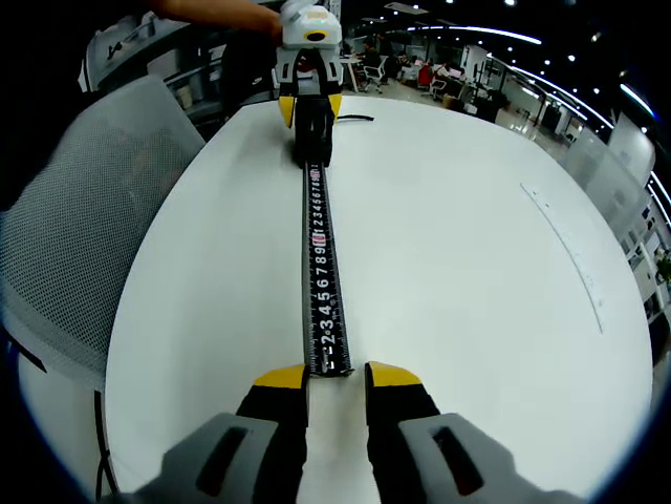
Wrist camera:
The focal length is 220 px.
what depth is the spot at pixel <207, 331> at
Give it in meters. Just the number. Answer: 0.136
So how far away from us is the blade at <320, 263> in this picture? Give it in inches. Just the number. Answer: 6.2
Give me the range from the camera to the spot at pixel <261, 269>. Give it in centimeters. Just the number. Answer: 17.0
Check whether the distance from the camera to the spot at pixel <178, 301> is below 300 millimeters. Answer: Yes
